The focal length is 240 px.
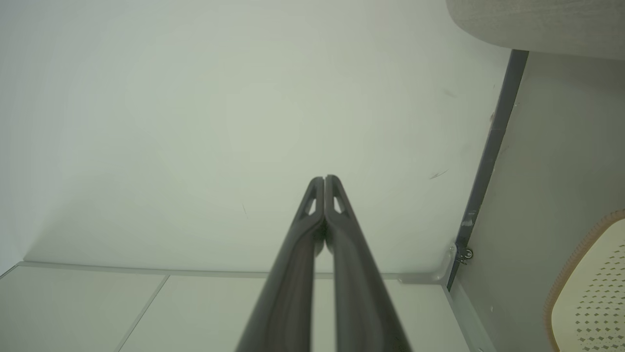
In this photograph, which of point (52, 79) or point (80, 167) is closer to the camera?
point (52, 79)

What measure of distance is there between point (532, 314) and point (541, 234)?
9.41 inches

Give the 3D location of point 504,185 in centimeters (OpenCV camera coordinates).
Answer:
(62.0, -3.2, 76.9)

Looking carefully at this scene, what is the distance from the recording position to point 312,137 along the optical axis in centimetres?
79.5

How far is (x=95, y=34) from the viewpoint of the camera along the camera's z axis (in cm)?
63.8

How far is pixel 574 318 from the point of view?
41.1cm

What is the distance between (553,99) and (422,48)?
0.351 m

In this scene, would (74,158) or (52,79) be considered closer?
(52,79)

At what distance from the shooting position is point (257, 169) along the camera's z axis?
85.9 centimetres

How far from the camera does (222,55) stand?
0.665 metres

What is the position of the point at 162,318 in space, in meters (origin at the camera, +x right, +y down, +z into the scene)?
(-0.585, 0.480, 0.926)

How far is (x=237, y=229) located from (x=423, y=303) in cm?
84.5

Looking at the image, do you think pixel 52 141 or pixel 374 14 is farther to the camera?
pixel 52 141

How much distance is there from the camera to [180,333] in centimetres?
87.6

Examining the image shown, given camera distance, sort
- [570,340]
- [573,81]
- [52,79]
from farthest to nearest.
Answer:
1. [52,79]
2. [573,81]
3. [570,340]

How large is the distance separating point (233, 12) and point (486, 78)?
2.362 feet

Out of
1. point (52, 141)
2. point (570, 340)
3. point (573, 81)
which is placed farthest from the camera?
point (52, 141)

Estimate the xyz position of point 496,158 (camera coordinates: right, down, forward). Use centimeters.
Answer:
(61.6, -12.3, 79.9)

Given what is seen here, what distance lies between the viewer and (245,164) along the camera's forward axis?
2.777 ft

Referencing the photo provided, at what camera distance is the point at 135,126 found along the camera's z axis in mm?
777

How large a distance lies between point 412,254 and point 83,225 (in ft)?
4.728

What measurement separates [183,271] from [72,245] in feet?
1.690

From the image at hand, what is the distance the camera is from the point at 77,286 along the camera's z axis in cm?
103.8
